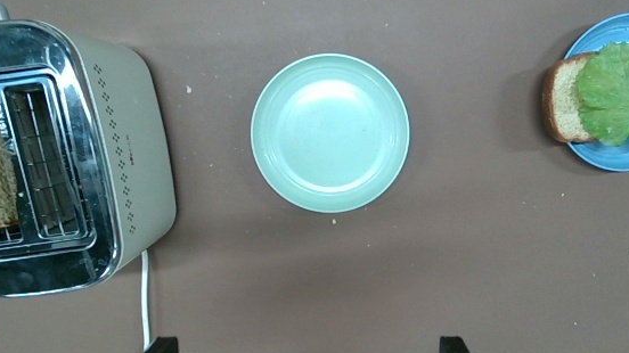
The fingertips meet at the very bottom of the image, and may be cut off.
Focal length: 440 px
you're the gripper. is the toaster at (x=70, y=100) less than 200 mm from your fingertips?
nope
